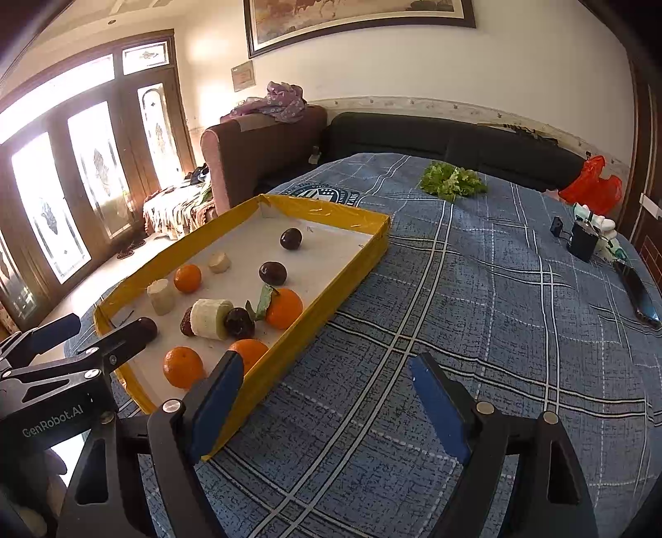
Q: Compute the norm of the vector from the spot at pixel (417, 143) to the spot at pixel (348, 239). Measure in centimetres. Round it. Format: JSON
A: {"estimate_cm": 130}
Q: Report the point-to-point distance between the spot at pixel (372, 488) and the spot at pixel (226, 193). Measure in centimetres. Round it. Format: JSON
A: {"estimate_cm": 143}
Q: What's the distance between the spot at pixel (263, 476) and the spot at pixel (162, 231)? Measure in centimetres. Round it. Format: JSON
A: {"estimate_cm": 250}
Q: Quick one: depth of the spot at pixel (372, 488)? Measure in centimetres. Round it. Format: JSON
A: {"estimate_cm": 12}
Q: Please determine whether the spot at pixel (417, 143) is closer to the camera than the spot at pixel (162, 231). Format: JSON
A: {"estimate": true}
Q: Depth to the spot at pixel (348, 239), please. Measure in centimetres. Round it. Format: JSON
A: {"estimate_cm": 33}
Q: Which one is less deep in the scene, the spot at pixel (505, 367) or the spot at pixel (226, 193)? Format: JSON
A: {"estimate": "spot at pixel (505, 367)"}
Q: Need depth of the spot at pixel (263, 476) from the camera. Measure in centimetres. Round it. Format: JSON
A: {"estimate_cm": 13}
